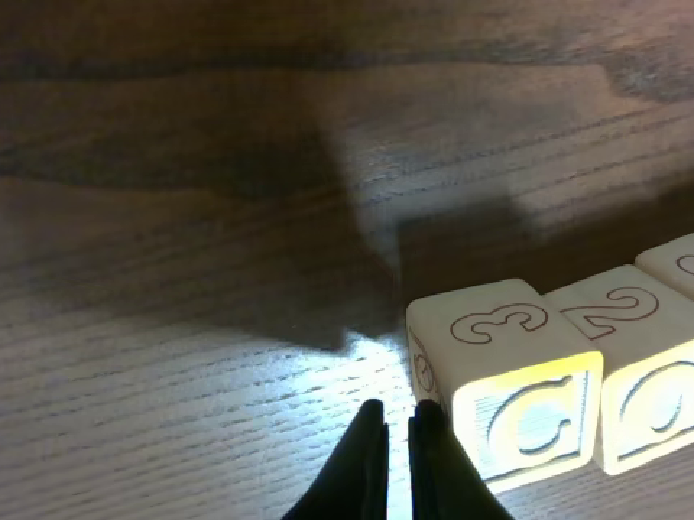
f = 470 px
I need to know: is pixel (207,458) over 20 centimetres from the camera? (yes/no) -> no
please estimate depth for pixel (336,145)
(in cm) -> Approximately 8.8 centimetres.
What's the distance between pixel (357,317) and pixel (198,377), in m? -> About 0.036 metres.
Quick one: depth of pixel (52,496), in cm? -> 11.0 centimetres or so.
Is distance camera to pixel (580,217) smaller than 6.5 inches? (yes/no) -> yes
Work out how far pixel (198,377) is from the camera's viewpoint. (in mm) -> Its depth is about 103 millimetres.
